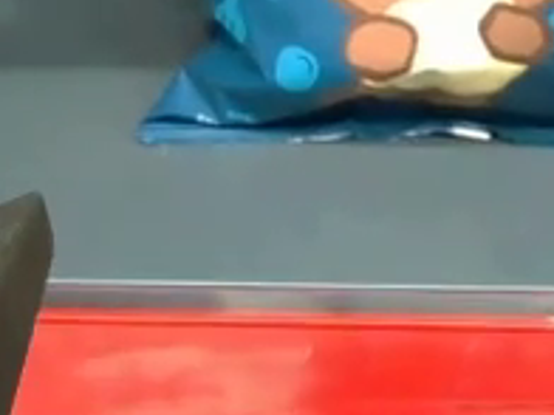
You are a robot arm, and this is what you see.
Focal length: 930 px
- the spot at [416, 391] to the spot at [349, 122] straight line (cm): 11
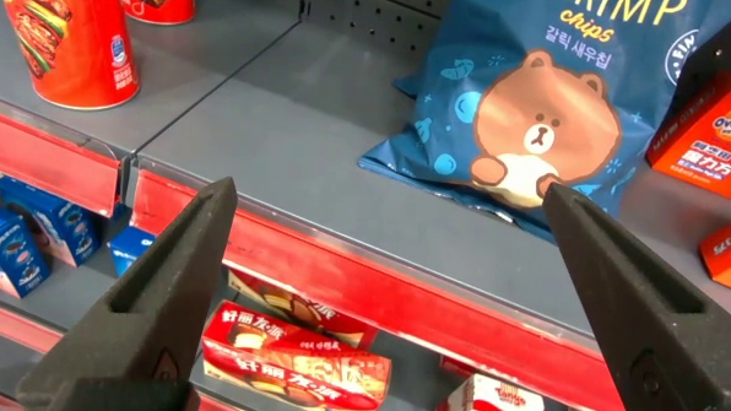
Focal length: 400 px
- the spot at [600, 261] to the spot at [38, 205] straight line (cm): 67
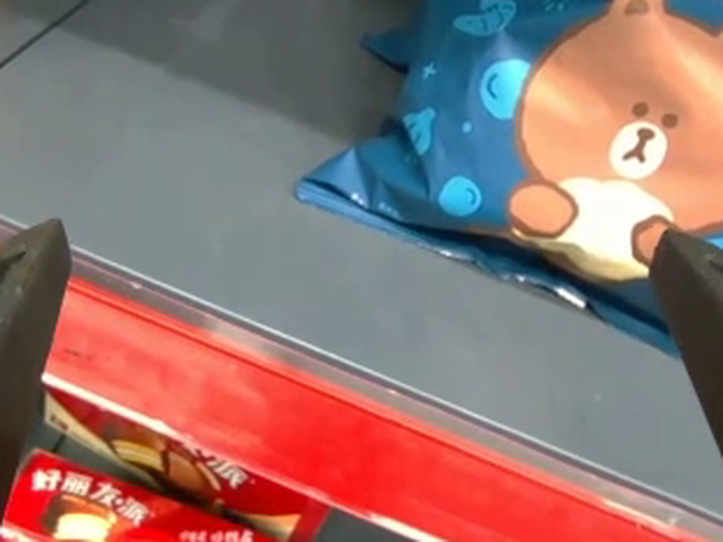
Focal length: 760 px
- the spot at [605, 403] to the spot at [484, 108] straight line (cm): 12
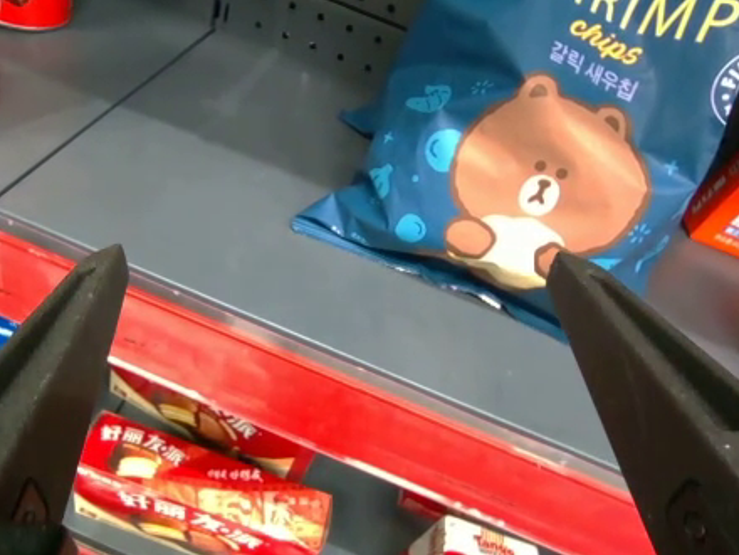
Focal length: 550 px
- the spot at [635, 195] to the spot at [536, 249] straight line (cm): 5
